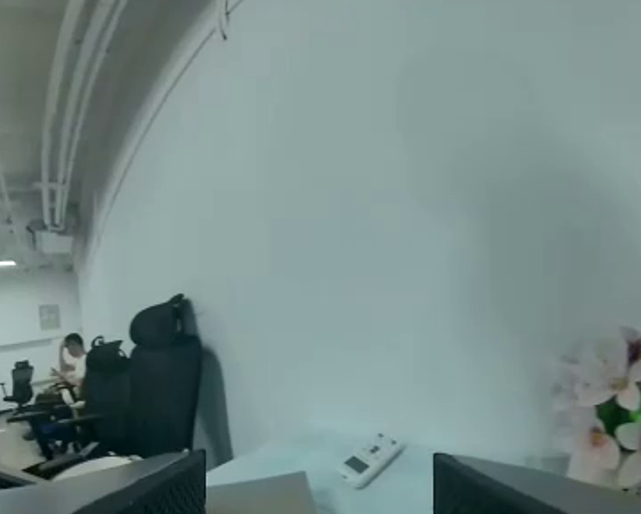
How do the surface at (135, 117) and the small remote seen at (371, 457) compare, which is closer to the camera?
the small remote seen at (371, 457)
How do the surface at (235, 484) and the surface at (120, 110) compare, which is closer to the camera?
the surface at (235, 484)
How do the surface at (477, 405) and the surface at (253, 210) compare, which is closer to the camera?
the surface at (477, 405)
